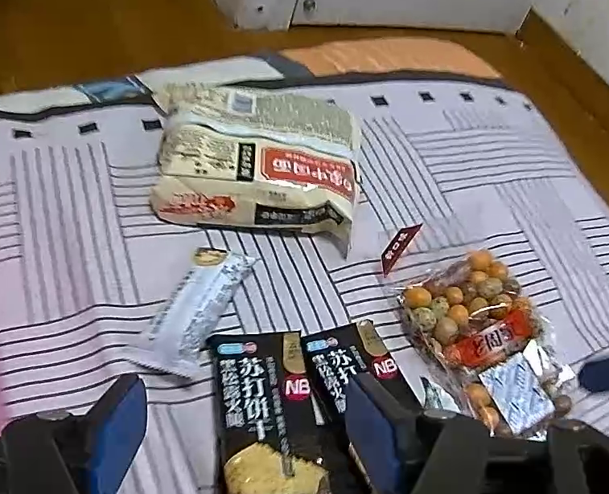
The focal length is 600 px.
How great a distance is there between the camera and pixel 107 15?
1.249 metres

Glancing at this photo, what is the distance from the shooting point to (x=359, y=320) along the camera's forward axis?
15.19 inches

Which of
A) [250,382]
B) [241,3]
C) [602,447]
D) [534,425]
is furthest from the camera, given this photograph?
[241,3]

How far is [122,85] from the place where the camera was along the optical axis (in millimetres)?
502

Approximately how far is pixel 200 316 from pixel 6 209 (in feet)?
0.530

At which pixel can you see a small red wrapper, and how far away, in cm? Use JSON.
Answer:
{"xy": [400, 246], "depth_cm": 39.7}

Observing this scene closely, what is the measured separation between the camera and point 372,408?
0.117 metres

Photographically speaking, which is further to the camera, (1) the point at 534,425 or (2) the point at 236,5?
(2) the point at 236,5

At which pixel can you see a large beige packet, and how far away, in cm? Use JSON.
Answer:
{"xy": [265, 169], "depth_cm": 38.9}

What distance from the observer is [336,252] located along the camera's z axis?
41.7 centimetres

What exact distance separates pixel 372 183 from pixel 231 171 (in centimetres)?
13.0

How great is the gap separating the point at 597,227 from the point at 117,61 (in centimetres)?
98.8

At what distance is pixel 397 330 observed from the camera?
15.31 inches

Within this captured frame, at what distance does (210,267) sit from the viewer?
0.350m

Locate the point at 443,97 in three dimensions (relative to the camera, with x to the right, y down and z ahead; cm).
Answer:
(13.8, -14.6, 56.9)

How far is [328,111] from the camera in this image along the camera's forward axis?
0.458m

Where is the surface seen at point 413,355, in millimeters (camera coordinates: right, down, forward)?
(71, 70, 381)

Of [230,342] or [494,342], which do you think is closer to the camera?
[230,342]

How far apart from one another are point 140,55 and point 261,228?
3.015 ft
